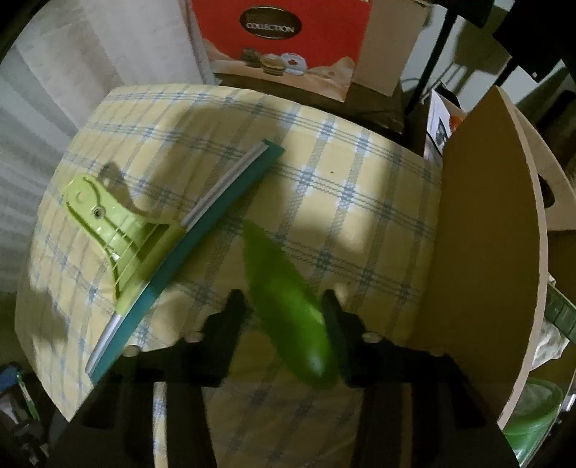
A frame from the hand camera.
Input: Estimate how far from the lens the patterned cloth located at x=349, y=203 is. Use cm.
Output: I'd say 14.3 cm.
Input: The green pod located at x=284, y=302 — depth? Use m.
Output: Maybe 0.126 m.
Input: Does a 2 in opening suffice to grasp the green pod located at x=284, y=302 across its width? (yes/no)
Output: yes
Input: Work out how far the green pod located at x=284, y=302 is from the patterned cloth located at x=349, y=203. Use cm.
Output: Roughly 7.7 cm.
